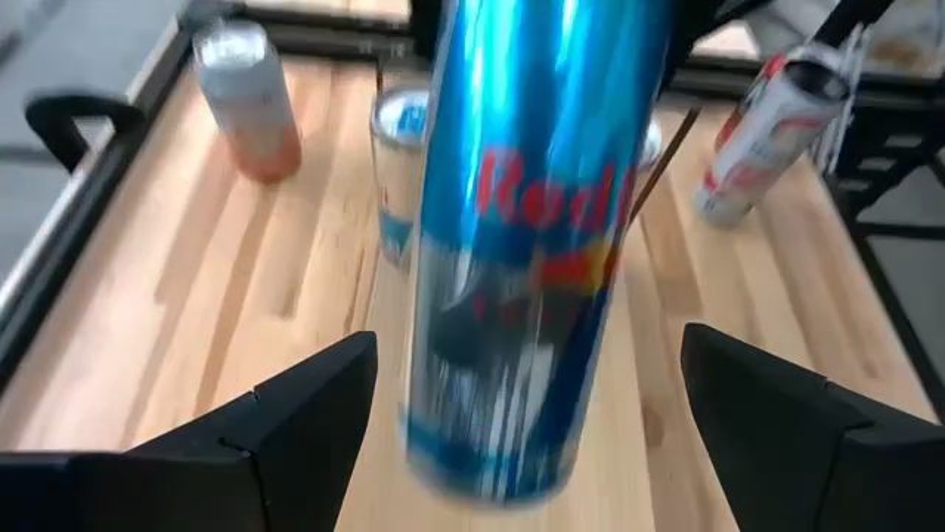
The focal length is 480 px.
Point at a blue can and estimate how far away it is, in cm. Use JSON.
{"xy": [550, 64], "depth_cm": 8.9}
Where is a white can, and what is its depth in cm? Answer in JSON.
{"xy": [799, 93], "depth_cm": 36.8}
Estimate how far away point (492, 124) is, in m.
0.09
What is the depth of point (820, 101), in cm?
36.5
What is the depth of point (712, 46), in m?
0.66
